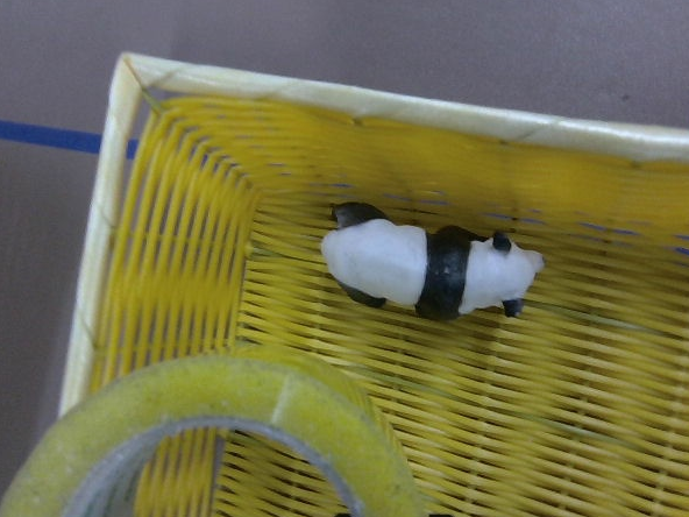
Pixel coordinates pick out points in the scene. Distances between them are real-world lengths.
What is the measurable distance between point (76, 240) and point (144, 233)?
11.7 centimetres

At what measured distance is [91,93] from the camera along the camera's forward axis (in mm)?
328

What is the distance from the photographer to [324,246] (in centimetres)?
24.8

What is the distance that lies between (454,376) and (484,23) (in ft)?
0.564

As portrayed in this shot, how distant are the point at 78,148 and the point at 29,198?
4.4cm

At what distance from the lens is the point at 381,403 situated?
0.262 metres

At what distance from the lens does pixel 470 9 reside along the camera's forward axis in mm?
264

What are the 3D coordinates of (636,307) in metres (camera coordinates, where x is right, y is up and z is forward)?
(0.127, -0.022, 0.234)

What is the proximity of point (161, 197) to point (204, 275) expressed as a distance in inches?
1.80

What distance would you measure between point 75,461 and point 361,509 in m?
0.065

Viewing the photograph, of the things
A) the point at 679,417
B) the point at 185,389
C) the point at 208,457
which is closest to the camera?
the point at 185,389

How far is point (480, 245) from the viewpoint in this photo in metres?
0.225

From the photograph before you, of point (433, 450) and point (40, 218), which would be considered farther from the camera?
point (40, 218)

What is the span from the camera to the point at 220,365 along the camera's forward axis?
121 millimetres

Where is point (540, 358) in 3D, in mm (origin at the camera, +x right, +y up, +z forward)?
(89, -45, 244)

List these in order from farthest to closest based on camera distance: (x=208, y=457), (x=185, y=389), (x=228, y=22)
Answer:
(x=228, y=22)
(x=208, y=457)
(x=185, y=389)

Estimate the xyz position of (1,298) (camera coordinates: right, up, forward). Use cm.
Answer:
(-21.4, -2.5, 33.5)

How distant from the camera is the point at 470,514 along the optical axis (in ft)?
0.825

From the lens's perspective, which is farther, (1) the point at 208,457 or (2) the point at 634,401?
(1) the point at 208,457

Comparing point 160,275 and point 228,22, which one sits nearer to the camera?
point 160,275

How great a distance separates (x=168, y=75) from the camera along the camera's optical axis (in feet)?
0.692

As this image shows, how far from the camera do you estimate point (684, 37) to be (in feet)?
0.772

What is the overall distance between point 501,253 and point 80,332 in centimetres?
17.0
